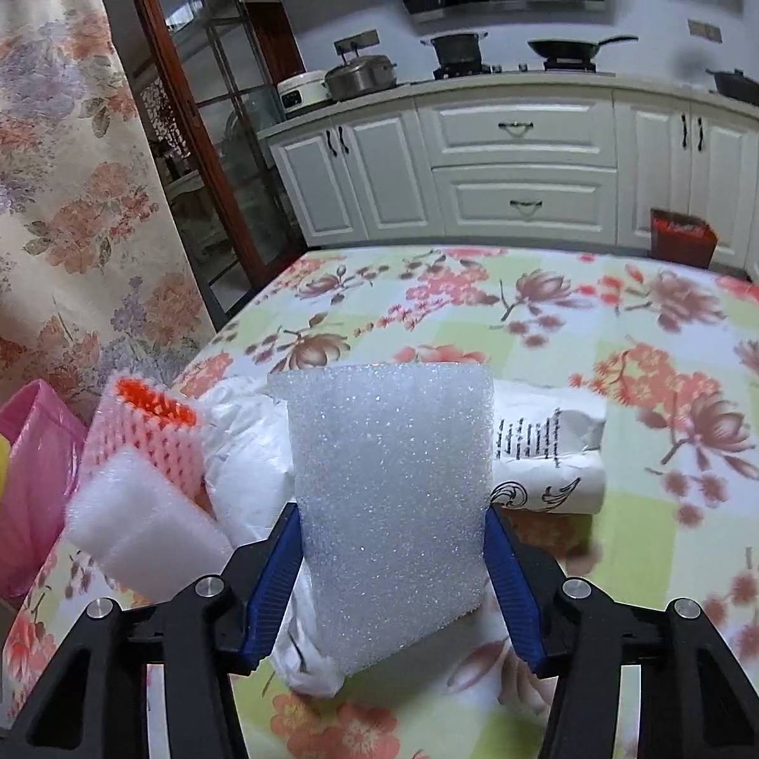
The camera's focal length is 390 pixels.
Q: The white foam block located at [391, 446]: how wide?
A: 53 mm.
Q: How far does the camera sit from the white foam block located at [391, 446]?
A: 96 mm.
